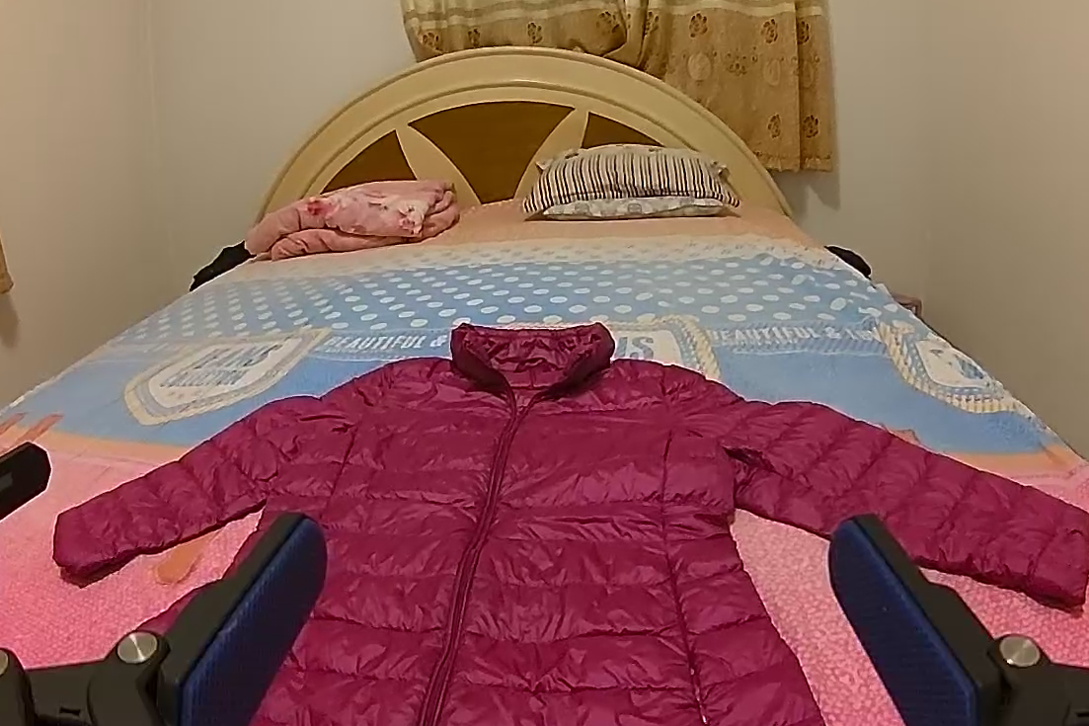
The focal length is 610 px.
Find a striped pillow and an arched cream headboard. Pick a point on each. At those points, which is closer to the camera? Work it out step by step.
Striped pillow: at (629, 182), depth ≈ 171.9 cm
Arched cream headboard: at (520, 98), depth ≈ 190.0 cm
Depths: 171.9 < 190.0
Answer: striped pillow
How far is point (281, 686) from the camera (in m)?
0.31
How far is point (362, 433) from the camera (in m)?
0.59
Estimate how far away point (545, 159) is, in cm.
196.6
